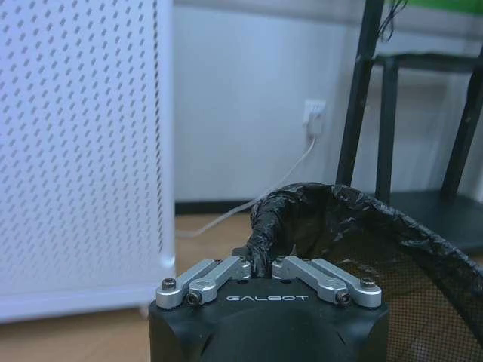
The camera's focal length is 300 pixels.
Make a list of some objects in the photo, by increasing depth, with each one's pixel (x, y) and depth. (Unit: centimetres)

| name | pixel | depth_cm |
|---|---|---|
| white perforated metal panel | [86, 207] | 48.7 |
| white power cable | [182, 234] | 96.2 |
| black metal rack | [459, 219] | 100.3 |
| white power plug | [314, 117] | 106.4 |

